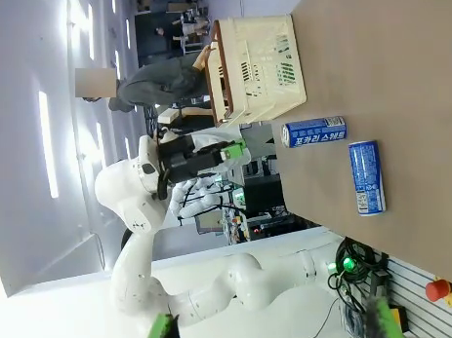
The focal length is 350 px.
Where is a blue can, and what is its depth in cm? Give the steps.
Location: (362, 152)
Edge pixels: (362, 141), (373, 214)
Apparent size = √((373 − 362)² + (214 − 141)²) = 74 px
True size ≈ 13.3 cm
Depth = focal length × true size ÷ apparent size = 350 × 13.3 ÷ 74 = 62.9 cm
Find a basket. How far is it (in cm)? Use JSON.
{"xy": [254, 74], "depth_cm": 84.7}
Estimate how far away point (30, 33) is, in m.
2.258
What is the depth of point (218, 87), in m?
1.178
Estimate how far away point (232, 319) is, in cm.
179.9
